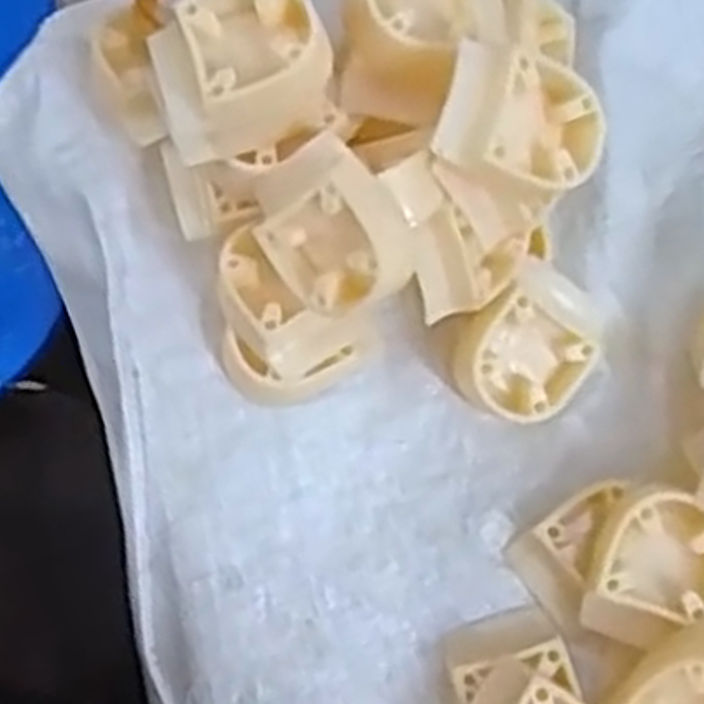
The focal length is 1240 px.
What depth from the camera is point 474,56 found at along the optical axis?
44.3 cm

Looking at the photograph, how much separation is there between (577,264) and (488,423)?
0.257ft

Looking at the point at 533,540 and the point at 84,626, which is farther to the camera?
the point at 84,626

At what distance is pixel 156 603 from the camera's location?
0.503m

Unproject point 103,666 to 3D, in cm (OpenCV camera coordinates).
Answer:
(-22.7, 28.8, 112.6)

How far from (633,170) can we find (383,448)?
0.161 metres

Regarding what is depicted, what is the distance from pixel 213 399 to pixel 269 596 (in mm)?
84

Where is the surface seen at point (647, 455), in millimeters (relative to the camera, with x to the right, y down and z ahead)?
(123, 43, 518)

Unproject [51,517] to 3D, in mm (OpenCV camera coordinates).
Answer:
(-295, 163, 1212)

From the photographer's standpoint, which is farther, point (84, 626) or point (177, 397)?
point (84, 626)

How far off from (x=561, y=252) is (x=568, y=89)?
0.091 meters

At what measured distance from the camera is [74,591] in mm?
1168

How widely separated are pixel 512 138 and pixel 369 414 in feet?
0.445

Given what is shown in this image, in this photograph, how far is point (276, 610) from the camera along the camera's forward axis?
1.634 feet

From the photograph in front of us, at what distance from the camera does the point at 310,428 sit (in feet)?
1.688

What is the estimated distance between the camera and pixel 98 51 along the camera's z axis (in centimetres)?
52.2

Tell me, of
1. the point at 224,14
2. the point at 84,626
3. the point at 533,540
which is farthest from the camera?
the point at 84,626

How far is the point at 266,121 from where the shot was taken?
17.83 inches

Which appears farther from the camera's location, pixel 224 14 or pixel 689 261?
pixel 689 261

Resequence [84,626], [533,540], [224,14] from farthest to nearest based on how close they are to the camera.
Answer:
[84,626] > [533,540] > [224,14]

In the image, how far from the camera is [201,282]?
0.522 metres

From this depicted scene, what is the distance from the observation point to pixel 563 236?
1.750 ft

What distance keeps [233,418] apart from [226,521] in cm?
4.2
